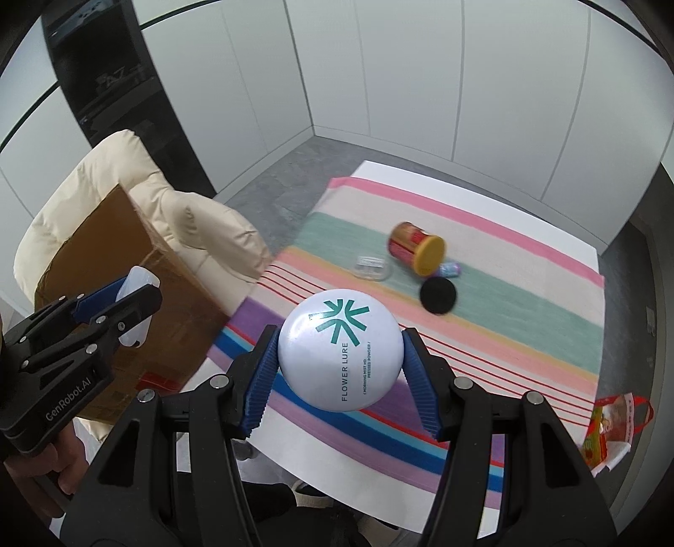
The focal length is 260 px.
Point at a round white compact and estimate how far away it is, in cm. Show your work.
Pixel: (339, 349)
Opposite edges: (278, 350), (404, 350)
Span in pixels = 404 - 278 = 126 px
Real span ≈ 5.5 cm
Depth = focal length × real span / span in pixels = 260 × 5.5 / 126 = 11.3 cm
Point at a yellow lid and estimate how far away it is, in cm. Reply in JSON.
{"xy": [415, 248], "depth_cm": 31.0}
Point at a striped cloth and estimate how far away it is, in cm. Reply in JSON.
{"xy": [527, 328], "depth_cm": 28.3}
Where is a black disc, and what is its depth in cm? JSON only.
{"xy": [438, 297], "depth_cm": 32.7}
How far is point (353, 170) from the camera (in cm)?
125.5
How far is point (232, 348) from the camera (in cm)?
33.1
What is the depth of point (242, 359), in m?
0.089
